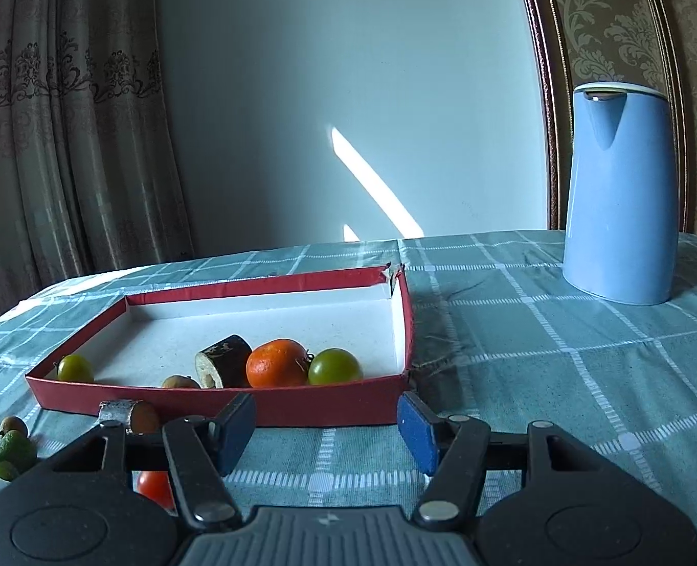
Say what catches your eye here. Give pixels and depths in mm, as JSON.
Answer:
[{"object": "red box", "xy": [279, 402], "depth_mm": 209}]

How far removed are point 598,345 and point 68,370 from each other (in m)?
0.438

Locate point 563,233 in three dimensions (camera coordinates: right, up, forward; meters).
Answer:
(0.371, 0.090, 0.584)

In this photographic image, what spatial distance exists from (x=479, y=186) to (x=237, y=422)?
3.270 ft

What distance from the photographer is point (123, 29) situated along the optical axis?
36.85 inches

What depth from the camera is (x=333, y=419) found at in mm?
215

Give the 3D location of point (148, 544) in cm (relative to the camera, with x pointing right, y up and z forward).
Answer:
(-3.0, -3.9, 4.1)

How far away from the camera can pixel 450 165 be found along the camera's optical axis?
983 millimetres

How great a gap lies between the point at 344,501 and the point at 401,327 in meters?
0.157

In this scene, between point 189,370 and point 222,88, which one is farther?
point 222,88

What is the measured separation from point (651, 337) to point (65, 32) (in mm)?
1444

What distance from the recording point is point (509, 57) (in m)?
0.809

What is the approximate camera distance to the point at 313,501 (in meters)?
0.167

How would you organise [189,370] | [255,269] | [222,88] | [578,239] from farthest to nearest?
[222,88], [255,269], [578,239], [189,370]

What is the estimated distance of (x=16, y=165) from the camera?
69.3 cm

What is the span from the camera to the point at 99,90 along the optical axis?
0.968m

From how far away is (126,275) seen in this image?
62.9 cm

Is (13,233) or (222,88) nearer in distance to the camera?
(13,233)
